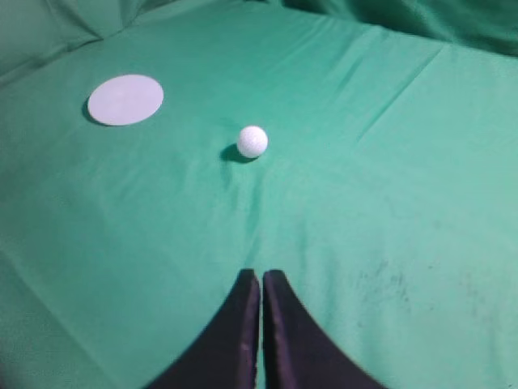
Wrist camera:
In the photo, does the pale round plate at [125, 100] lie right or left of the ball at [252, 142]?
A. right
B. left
B
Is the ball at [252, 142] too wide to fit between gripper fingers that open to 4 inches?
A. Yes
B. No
B
